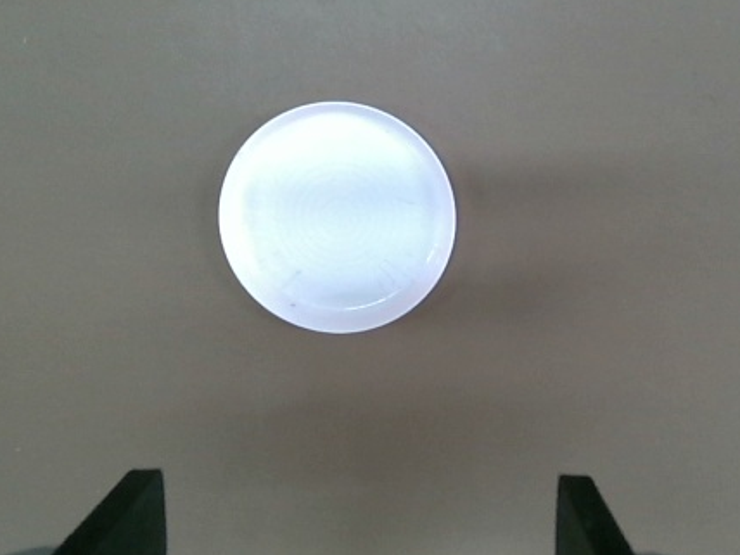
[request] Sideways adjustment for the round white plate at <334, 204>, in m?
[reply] 0.046 m to the left.
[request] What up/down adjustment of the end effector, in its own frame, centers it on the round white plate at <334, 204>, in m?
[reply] 0.050 m up.
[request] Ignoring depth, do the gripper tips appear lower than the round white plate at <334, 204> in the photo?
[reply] Yes.
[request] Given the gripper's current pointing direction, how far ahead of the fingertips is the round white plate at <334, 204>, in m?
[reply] About 0.379 m.
